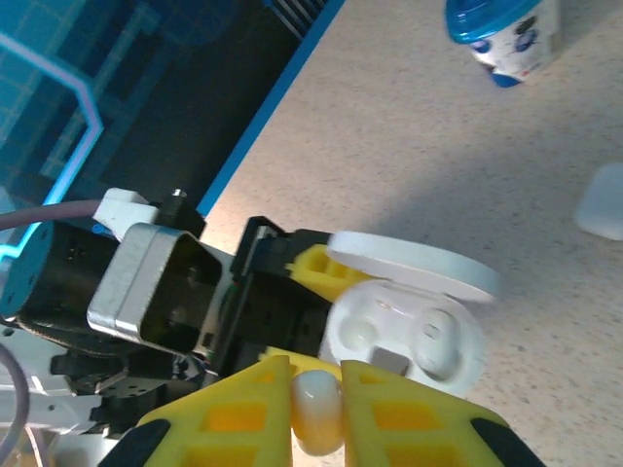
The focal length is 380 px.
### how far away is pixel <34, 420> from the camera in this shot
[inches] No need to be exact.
14 inches

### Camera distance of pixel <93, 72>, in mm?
556 millimetres

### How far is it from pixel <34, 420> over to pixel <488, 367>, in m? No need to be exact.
0.41 metres

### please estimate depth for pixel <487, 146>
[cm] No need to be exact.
39 centimetres

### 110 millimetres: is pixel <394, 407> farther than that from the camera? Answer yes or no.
No

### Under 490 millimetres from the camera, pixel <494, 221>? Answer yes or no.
Yes

